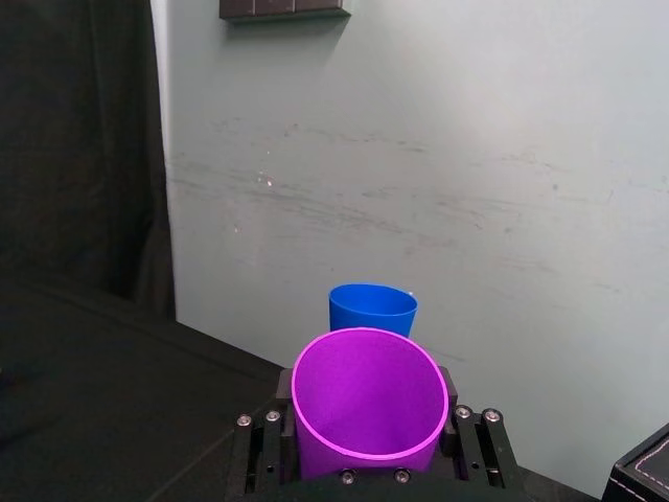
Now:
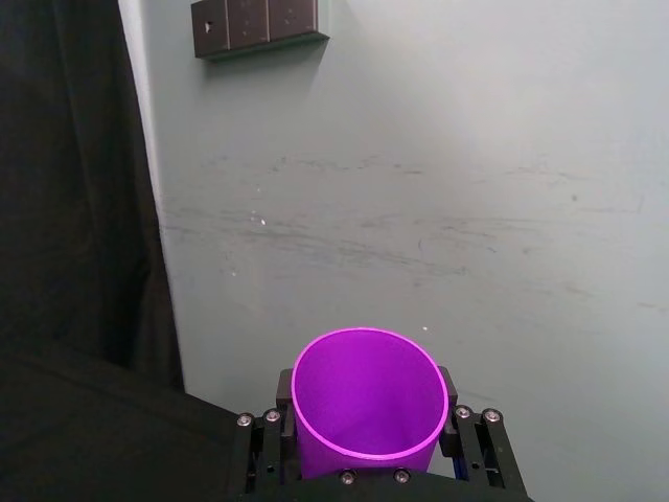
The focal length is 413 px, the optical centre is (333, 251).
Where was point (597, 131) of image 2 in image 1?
[582, 129]
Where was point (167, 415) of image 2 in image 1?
[178, 344]
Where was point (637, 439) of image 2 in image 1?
[580, 399]
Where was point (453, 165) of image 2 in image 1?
[452, 147]
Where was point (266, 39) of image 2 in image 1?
[291, 9]
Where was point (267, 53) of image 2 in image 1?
[289, 22]
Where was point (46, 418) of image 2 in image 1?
[69, 337]
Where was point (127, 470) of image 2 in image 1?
[146, 382]
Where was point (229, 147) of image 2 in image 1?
[243, 109]
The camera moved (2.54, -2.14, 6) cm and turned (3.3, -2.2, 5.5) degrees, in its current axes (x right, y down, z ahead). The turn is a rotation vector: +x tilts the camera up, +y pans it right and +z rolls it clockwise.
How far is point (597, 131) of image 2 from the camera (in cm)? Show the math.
Match in image 1: (582, 129)
Lens distortion: small
Corrected for the turn = (582, 129) rotated by (-3.3, 2.2, -5.5) degrees = (588, 128)
Parallax in x = 588 − 597 = -9 px, too small to triangulate
Depth ≈ 47.1 cm
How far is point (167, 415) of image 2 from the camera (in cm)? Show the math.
Match in image 1: (178, 344)
Lens distortion: small
Corrected for the turn = (178, 344) rotated by (-3.3, 2.2, -5.5) degrees = (204, 382)
Parallax in x = 204 − 167 = 37 px
Pixels from centre = 204 − 333 = -129 px
Depth = (focal length × move right − pixels from centre × move ahead) ÷ parallax = (413 × 2.54 − (-129) × 6) ÷ 37 = (1049.02 − (-774)) ÷ 37 = 1823.02 ÷ 37 = 49.3 cm
